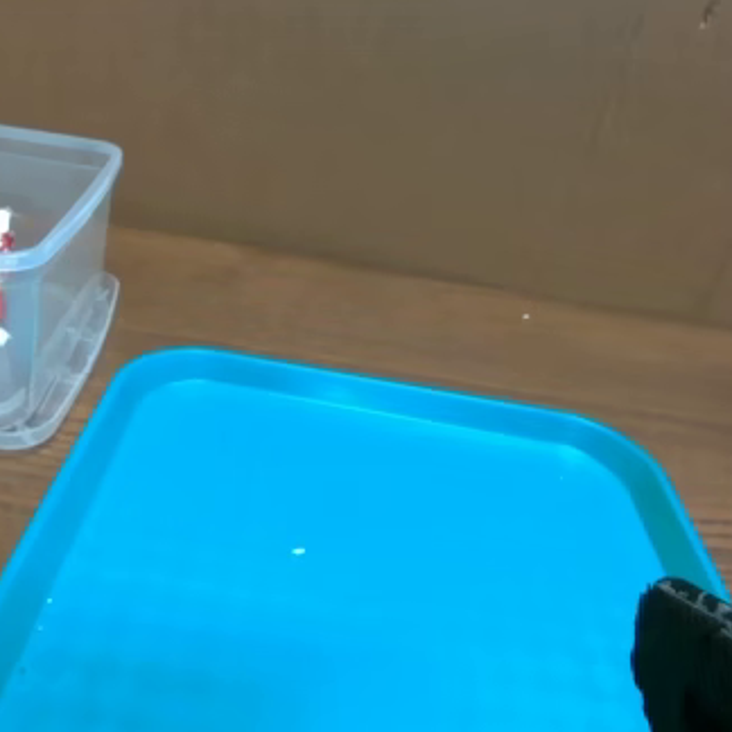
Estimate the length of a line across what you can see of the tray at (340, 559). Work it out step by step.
True size ≈ 30.9 cm
Opposite edges: (16, 551), (703, 551)
Apparent size = 703 - 16 = 687 px
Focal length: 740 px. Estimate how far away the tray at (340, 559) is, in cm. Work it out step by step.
Depth = focal length × true size / apparent size = 740 × 30.9 / 687 = 33.3 cm
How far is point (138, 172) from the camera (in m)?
0.589
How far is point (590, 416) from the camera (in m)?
0.465
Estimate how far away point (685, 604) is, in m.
0.085
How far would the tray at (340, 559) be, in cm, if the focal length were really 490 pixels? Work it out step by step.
Depth = focal length × true size / apparent size = 490 × 30.9 / 687 = 22.0 cm
